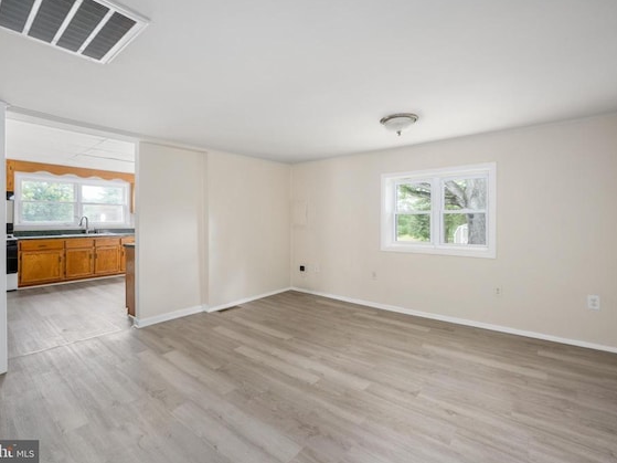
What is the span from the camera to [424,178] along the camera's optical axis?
4126mm

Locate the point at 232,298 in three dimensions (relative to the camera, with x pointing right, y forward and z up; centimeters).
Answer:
(-120, 473, -107)

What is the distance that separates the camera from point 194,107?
2803mm

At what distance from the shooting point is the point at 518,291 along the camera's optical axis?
3378 millimetres

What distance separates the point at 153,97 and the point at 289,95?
1.17 meters

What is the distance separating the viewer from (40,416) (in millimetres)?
2086

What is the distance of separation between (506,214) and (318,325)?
2.65 m

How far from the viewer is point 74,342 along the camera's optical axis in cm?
333

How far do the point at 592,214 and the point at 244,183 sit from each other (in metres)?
4.46

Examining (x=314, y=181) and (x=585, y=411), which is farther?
(x=314, y=181)

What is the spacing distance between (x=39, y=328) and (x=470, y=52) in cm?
527

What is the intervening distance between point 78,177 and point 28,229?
4.69ft

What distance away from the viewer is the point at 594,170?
9.69ft

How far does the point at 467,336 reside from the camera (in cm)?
338

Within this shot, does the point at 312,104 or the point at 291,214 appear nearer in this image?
the point at 312,104

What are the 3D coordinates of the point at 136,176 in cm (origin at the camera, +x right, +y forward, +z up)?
(-220, 384, 71)

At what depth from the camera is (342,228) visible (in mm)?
4951

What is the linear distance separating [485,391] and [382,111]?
258 cm

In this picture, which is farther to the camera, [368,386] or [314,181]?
[314,181]

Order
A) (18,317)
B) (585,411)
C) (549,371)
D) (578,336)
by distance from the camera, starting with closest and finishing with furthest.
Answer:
(585,411) → (549,371) → (578,336) → (18,317)

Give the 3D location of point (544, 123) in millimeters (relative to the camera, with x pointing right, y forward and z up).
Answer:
(2576, 3145, 1178)

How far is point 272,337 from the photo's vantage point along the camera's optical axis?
343cm

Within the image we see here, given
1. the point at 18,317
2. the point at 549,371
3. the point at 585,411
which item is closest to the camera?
the point at 585,411
